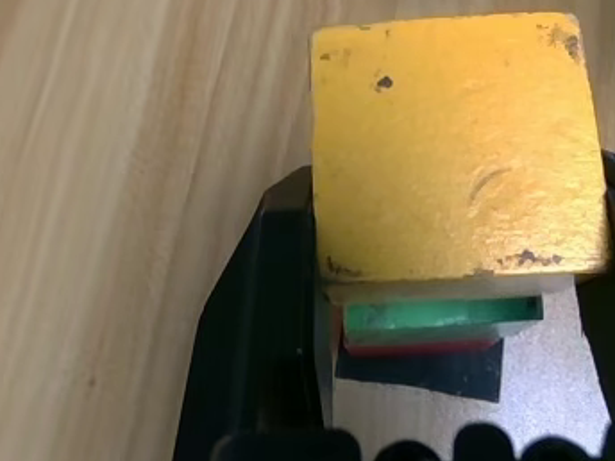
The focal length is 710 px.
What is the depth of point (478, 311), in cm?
12.3
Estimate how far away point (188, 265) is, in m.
0.223
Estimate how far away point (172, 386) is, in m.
0.211
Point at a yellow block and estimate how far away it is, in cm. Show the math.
Pixel: (460, 176)
Edges: (313, 167), (600, 150)
Size in pixels = √((600 − 313)² + (167 − 150)²) = 288 px
Physical size ≈ 4.6 cm
Distance = focal length × physical size ÷ size in pixels = 710 × 4.6 ÷ 288 = 11.3 cm
